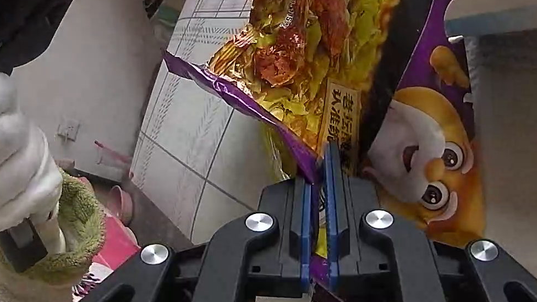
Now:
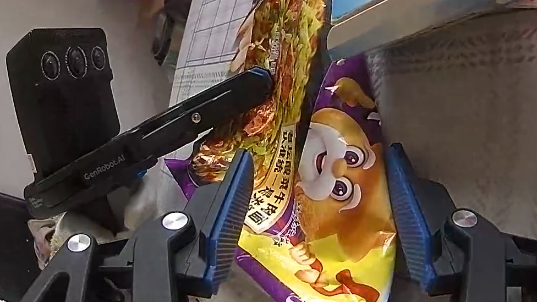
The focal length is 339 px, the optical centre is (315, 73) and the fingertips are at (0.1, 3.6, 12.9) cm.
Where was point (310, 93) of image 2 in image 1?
[389, 57]
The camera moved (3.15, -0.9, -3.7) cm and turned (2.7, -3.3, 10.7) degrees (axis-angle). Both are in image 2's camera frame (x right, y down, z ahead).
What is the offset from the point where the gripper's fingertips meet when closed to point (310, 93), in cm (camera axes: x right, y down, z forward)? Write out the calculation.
Same point in image 1: (389, 57)
Lens distortion: small
With the camera's turn undone = (389, 57) rotated by (-2.7, 3.3, -10.7) degrees = (407, 57)
Shift in x = 407 − 310 = 97 px
Pixels from centre = 407 − 315 = 92 px
Depth = (focal length × move right − pixels from centre × move ahead) / shift = (339 × 3.15 − 92 × (-3.7)) / 97 = (1067.85 − (-340.4)) / 97 = 1408.25 / 97 = 14.5 cm
Right of the camera = (x − centre x) × depth / focal length = (310 − 315) × 14.5 / 339 = -0.2 cm
Down from the camera = (y − centre y) × depth / focal length = (93 − 73) × 14.5 / 339 = 0.9 cm
From the fingertips = (right, down, depth) − fingertips = (-0.2, 0.9, 14.5) − (0.1, 3.6, 12.9) = (-0.3, -2.7, 1.6) cm
Would the fingertips close on that exact spot? no
